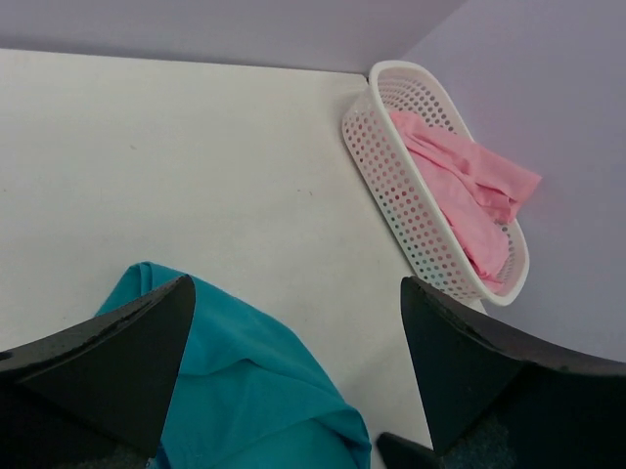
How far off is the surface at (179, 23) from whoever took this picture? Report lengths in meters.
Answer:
0.346
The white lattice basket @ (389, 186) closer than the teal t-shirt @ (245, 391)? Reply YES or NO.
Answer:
NO.
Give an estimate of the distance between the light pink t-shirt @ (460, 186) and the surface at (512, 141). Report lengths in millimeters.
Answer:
114
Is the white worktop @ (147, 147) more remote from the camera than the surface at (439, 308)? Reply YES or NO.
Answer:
YES.
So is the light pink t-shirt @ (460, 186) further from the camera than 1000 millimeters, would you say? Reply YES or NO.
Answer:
NO.
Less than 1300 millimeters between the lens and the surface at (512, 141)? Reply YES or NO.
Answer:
YES.
